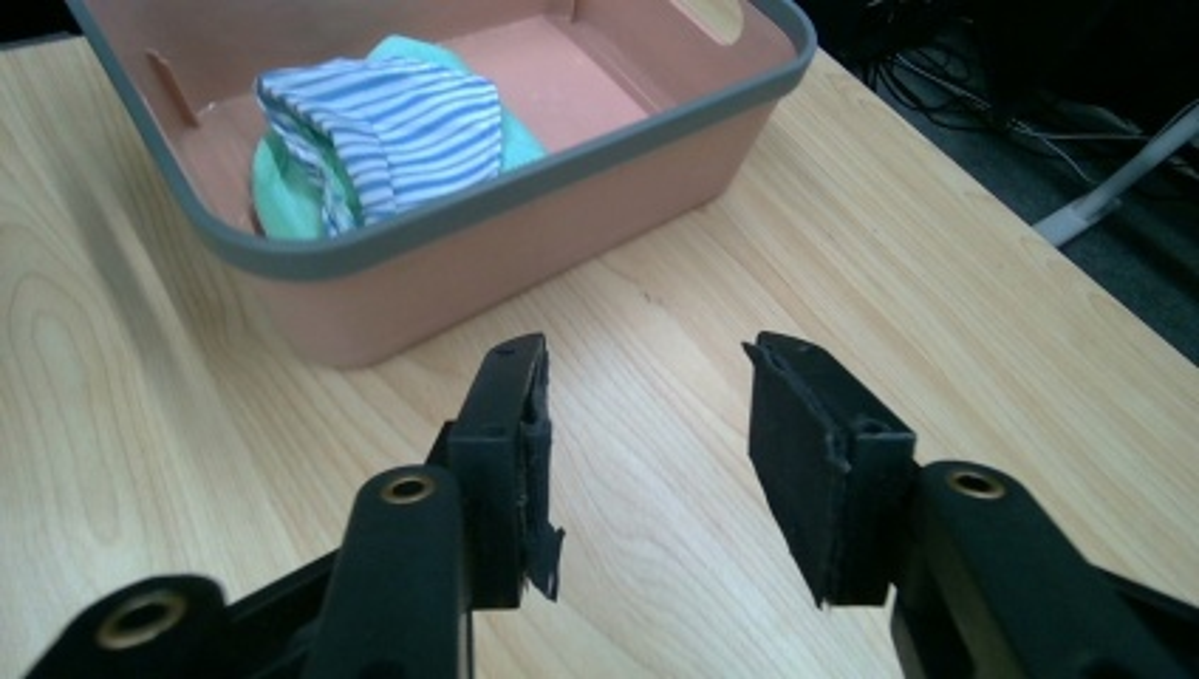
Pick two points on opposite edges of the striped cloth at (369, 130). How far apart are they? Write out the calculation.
Physical size ≈ 9.8 cm
Edges: (292, 157), (493, 89)
Size in pixels = √((493 - 292)² + (157 - 89)²) = 212 px
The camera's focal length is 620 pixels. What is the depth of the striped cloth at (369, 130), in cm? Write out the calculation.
Depth = focal length · physical size / size in pixels = 620 · 9.8 / 212 = 28.7 cm
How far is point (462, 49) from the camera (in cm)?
36.6
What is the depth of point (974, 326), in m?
0.326
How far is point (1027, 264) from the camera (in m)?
0.359
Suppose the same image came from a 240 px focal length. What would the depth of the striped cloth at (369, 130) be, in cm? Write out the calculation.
Depth = focal length · physical size / size in pixels = 240 · 9.8 / 212 = 11.1 cm
